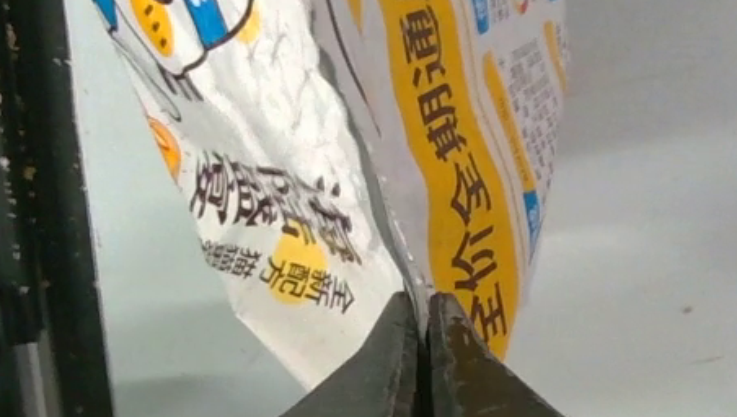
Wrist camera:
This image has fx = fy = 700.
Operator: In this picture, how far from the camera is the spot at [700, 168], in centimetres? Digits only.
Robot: 43.4
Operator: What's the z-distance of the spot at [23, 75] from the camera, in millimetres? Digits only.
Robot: 375
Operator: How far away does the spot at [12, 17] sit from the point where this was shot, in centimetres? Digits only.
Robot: 36.7
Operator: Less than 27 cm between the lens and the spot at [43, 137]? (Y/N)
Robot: N
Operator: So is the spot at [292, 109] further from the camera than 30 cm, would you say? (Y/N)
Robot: N
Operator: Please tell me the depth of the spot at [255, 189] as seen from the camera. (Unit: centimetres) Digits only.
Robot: 21.3
